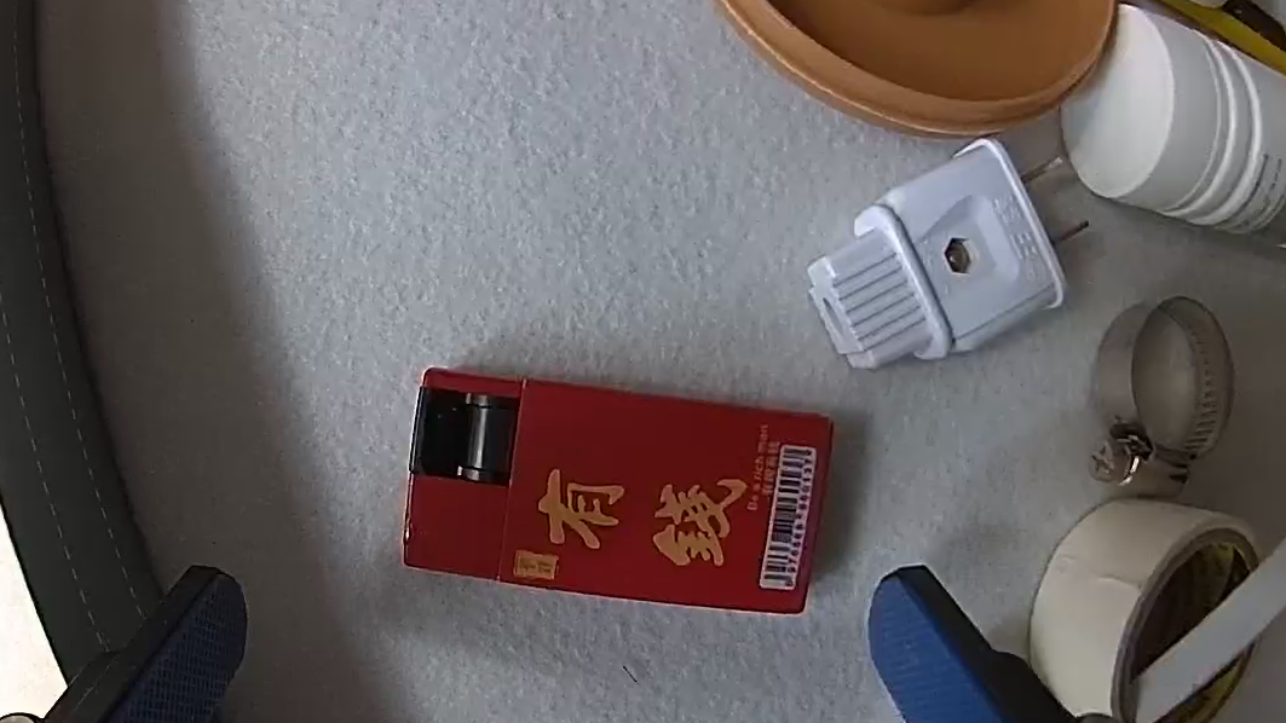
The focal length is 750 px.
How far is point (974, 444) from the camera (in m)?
0.123
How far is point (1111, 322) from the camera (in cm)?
12.2
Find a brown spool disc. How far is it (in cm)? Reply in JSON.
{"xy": [973, 36], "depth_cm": 10.7}
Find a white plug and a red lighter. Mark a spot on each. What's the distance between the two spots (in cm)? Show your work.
White plug: at (952, 260), depth: about 11.1 cm
Red lighter: at (536, 484), depth: about 11.7 cm
Gap in the image plane: about 7.8 cm
Depth gap = 11.7 - 11.1 = 0.6 cm
Total distance = sqrt(gap in the image plane^2 + depth gap^2) = sqrt(7.8^2 + 0.6^2) = 7.8 cm
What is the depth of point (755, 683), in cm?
12.3
